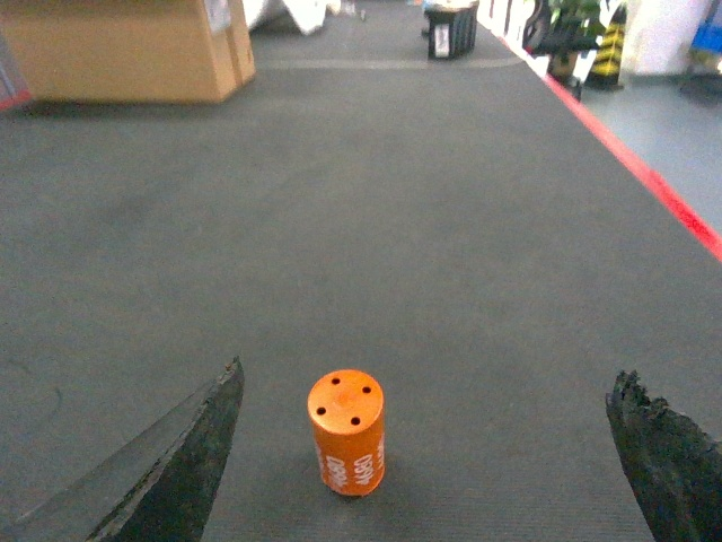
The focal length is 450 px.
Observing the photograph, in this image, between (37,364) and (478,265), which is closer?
(37,364)

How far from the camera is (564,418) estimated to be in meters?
0.346

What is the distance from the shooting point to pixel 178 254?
0.536 m

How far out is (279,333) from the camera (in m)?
0.426

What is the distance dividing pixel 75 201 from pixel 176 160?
174 mm

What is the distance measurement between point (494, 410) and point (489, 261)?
211 millimetres

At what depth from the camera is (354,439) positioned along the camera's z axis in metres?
0.255

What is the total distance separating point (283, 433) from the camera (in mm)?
339

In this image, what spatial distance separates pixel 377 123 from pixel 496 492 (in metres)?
0.754

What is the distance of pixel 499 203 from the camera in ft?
2.067

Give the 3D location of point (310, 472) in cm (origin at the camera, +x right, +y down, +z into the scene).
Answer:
(-4.1, 13.3, 31.4)

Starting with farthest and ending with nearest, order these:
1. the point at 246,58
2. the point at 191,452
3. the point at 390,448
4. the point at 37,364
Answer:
the point at 246,58 → the point at 37,364 → the point at 390,448 → the point at 191,452

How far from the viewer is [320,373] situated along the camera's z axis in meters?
0.386

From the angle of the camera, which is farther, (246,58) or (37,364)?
(246,58)

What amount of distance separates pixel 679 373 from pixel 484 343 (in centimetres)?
16.2

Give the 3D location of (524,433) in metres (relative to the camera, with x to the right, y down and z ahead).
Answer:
(0.115, 0.113, 0.336)

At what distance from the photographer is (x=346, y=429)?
0.825 ft

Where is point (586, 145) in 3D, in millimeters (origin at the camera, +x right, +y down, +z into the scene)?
(384, -243, 798)

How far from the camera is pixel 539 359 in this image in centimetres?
39.6

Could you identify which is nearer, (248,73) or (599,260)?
(599,260)

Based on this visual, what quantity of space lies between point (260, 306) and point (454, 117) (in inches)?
25.46

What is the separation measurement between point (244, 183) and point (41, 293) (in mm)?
310

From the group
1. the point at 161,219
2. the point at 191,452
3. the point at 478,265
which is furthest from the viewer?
the point at 161,219
